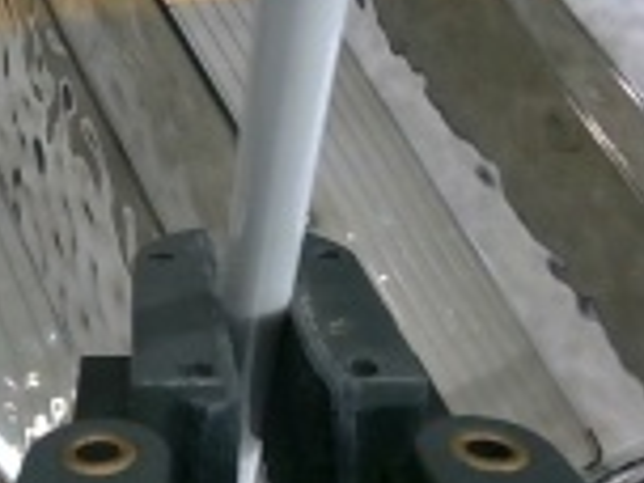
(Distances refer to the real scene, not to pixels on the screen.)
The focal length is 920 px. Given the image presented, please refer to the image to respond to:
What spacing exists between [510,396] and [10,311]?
0.194m

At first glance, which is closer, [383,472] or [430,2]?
[383,472]

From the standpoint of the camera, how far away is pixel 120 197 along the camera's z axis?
23.7 cm

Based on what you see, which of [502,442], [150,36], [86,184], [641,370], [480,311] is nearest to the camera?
[502,442]

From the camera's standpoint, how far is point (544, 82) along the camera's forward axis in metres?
0.359

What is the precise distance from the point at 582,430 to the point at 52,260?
0.218 metres

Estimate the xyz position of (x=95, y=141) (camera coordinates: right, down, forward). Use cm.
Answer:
(-6.1, -2.7, 24.2)

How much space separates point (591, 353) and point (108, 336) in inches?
7.71

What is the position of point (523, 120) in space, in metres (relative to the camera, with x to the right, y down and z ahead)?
(0.075, -0.046, 0.369)

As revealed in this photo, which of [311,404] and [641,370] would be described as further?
[641,370]

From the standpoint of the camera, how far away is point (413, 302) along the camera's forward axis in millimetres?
366

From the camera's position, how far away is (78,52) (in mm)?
245

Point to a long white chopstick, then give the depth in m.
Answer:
(302, 31), 0.074 m

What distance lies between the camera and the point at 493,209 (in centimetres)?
38.7

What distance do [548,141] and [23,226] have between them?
198mm

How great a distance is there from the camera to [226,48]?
1.264 feet

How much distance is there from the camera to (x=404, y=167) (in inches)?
15.88

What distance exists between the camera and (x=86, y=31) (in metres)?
0.302
